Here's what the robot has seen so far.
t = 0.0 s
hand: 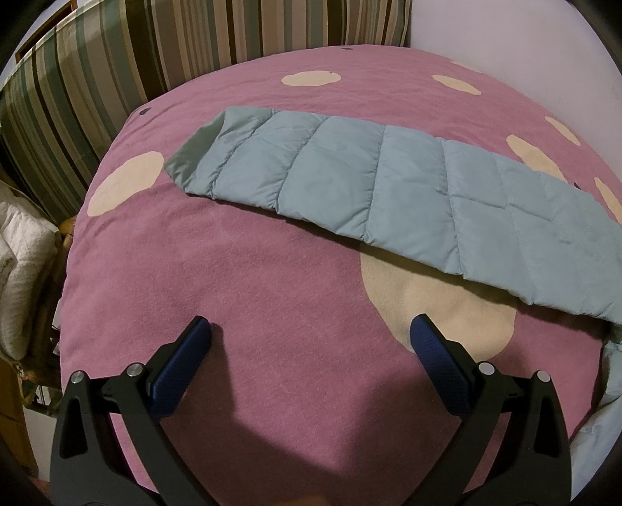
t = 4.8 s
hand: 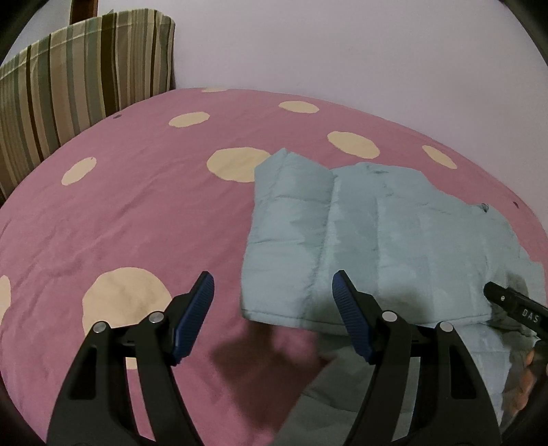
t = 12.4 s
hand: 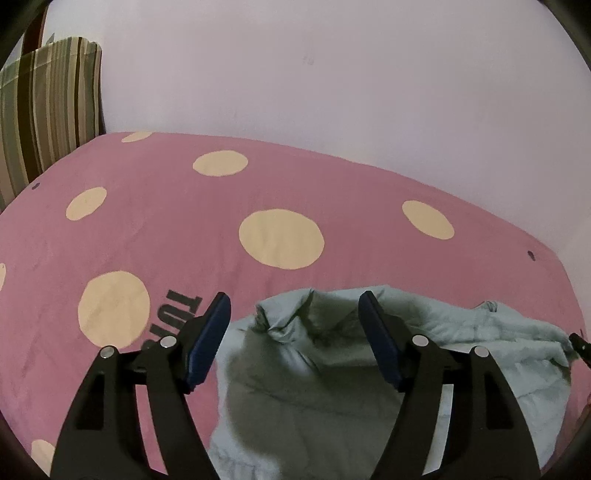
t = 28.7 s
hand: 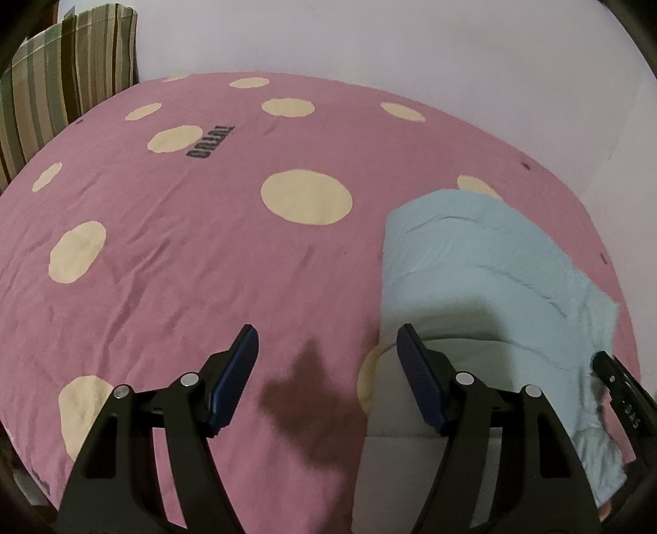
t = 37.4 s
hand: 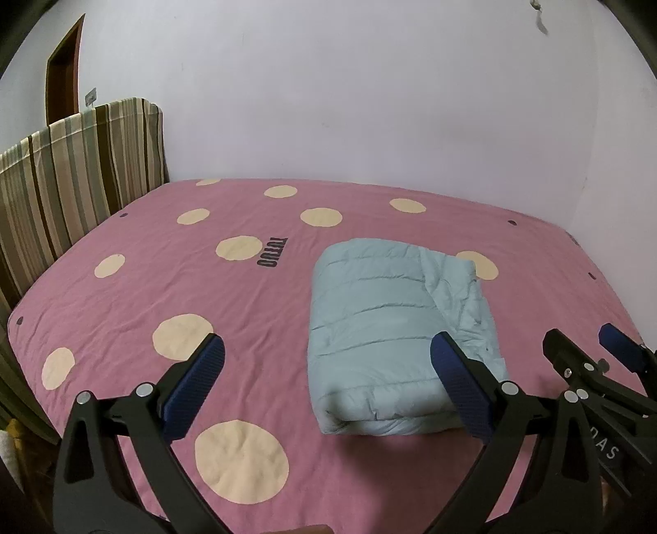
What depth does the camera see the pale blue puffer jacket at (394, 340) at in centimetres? approximately 23.1 cm
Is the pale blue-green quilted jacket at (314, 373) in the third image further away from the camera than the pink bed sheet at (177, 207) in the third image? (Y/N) N
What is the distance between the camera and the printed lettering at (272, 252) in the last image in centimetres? approximately 52.2 cm
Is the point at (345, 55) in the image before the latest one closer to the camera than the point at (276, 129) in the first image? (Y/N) N
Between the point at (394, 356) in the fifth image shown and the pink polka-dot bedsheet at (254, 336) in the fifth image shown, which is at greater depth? the pink polka-dot bedsheet at (254, 336) in the fifth image shown
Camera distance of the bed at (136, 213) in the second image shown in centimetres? approximately 21.7 cm
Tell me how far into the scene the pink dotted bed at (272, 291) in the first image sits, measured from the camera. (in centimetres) approximately 11.4 cm
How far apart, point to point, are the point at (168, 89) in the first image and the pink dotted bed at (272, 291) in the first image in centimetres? approximately 67.1 cm
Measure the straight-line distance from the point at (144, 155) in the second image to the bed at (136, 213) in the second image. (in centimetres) approximately 16.0 cm
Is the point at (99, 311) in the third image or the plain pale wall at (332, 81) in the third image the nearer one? the point at (99, 311) in the third image
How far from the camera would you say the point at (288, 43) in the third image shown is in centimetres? approximately 34.4 cm
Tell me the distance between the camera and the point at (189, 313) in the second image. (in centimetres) approximately 7.8 cm
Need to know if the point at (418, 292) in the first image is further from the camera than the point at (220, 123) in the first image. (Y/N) N
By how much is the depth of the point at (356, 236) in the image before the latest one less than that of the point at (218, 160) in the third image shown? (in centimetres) 15.5 cm
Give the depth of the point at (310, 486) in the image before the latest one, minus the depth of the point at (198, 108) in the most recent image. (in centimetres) -67.6 cm
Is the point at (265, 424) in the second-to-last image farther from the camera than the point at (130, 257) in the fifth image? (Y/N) N
